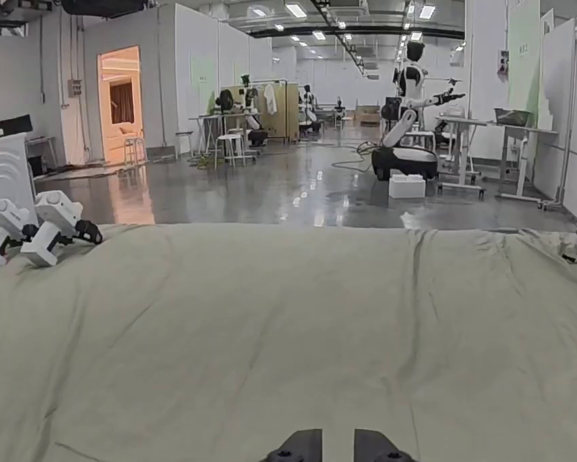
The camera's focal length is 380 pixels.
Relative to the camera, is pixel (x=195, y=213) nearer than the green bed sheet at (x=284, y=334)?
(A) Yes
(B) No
B
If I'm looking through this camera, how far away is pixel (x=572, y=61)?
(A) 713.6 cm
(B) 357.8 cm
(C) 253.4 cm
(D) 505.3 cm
C
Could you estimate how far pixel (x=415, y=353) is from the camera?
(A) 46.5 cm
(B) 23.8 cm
A
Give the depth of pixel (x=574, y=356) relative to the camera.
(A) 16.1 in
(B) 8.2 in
A
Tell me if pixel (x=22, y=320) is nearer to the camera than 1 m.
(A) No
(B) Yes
B
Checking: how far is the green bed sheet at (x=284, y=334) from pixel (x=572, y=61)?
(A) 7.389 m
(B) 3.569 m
B
